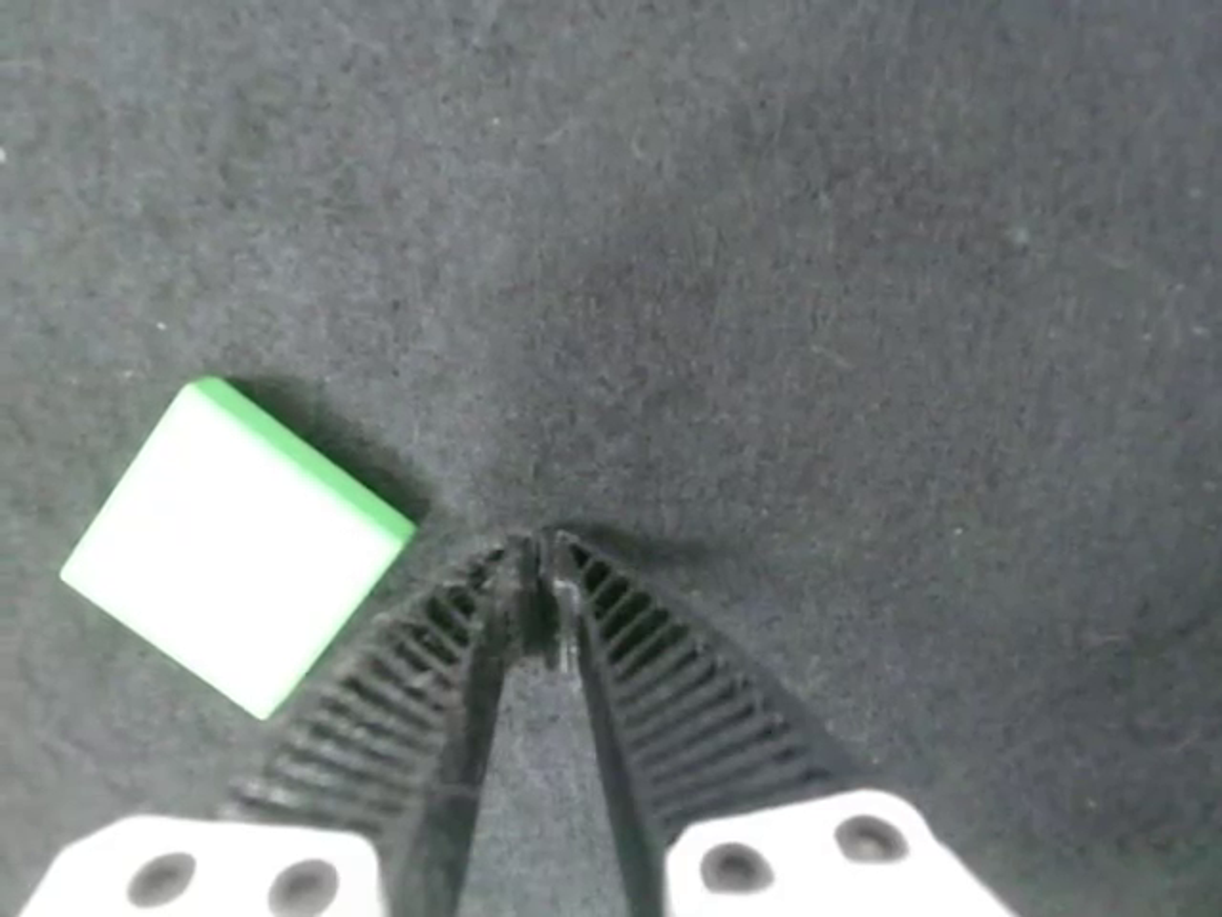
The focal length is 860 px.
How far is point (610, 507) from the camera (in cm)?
12.2
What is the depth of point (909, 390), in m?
0.117
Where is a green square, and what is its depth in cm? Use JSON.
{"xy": [235, 545], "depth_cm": 11.7}
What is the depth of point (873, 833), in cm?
7.6
